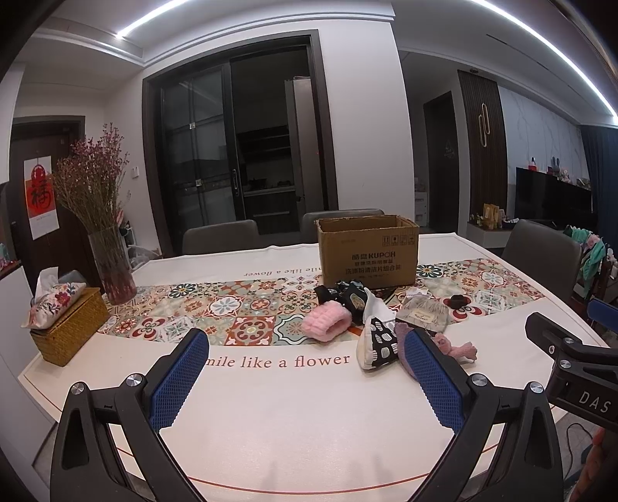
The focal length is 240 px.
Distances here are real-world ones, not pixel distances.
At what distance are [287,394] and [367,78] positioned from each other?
187.6 cm

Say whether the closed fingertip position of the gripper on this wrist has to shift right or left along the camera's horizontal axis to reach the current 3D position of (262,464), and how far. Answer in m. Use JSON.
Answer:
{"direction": "left", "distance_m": 0.052}

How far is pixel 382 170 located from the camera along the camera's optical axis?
1562 mm

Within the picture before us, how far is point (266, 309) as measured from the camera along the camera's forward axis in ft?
1.735

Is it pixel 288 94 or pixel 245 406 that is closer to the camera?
pixel 245 406

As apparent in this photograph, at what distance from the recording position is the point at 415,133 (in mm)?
3337

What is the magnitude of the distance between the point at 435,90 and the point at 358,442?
388.0 centimetres

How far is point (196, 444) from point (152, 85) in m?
2.465

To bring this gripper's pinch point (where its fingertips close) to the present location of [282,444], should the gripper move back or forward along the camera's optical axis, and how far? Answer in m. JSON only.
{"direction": "forward", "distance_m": 0.098}

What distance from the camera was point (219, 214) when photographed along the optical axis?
6.119 feet

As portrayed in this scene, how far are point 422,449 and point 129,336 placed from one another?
62.1 cm

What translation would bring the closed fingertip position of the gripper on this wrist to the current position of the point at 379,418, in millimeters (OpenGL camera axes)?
(95, -167, -119)

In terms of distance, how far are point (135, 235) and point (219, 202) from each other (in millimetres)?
931

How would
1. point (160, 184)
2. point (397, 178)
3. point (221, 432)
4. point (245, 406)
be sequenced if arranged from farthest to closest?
point (160, 184) → point (397, 178) → point (245, 406) → point (221, 432)

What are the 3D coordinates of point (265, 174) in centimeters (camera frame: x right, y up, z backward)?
(-70.1, 149.7, -381.2)

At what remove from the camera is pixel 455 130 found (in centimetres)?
228.2

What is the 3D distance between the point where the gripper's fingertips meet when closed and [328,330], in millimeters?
287

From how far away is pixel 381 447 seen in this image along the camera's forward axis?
20.9 cm

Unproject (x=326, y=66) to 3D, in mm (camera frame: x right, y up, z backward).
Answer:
(143, 1415, -1282)

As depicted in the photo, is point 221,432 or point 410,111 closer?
point 221,432

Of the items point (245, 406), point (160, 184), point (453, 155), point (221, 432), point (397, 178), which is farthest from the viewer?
point (453, 155)

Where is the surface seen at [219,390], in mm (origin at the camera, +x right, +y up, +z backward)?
(-135, -199, -315)

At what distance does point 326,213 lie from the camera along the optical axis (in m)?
0.997

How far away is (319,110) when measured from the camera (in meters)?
1.426

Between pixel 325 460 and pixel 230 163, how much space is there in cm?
188.1

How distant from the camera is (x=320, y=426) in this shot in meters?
0.251

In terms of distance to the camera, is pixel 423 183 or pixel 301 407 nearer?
pixel 301 407
